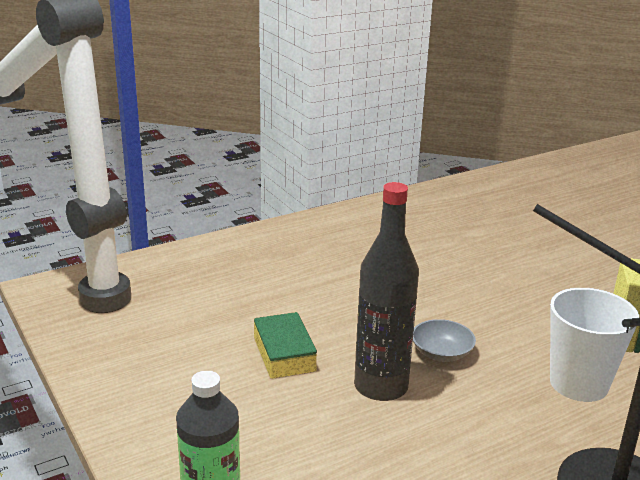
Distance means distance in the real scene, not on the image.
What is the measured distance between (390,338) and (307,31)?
1012 millimetres

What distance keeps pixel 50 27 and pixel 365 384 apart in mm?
637

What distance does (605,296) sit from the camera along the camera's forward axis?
89.4 cm

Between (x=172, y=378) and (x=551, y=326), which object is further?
(x=172, y=378)

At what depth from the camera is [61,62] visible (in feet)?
3.809

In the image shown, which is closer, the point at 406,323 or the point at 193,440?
the point at 193,440

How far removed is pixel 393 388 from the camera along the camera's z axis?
114.5cm

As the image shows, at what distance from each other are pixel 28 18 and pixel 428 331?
3.197 m

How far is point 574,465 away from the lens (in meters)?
1.031

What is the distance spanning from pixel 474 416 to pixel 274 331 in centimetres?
30.6

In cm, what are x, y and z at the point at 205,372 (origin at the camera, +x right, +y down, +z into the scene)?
(-12.5, 14.5, 93.0)

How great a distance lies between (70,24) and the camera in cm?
112.3

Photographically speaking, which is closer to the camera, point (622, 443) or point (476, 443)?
point (622, 443)

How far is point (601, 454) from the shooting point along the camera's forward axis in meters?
1.050

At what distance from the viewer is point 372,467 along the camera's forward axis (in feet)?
3.411

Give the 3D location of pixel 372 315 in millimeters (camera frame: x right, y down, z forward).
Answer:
(68, 97, 1095)

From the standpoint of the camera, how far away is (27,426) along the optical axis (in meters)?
2.095

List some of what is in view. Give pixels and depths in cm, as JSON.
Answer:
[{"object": "bottle", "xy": [208, 432], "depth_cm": 91.4}, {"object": "sponge", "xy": [285, 345], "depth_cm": 119.7}]
